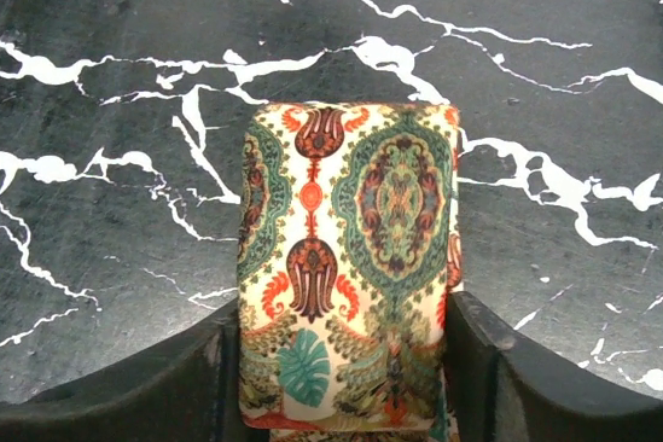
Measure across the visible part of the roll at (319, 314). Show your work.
Real span ~ 4.6 cm
Edges: (238, 317), (444, 311)
Apparent span = sqrt((444 - 238)**2 + (317 - 311)**2) = 206 px
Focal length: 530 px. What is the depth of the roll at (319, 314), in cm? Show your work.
Depth = focal length * real span / apparent span = 530 * 4.6 / 206 = 11.8 cm
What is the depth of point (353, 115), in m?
0.122
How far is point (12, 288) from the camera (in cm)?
15.3
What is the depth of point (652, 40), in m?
0.178
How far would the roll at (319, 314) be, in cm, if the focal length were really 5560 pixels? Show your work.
Depth = focal length * real span / apparent span = 5560 * 4.6 / 206 = 124.2 cm
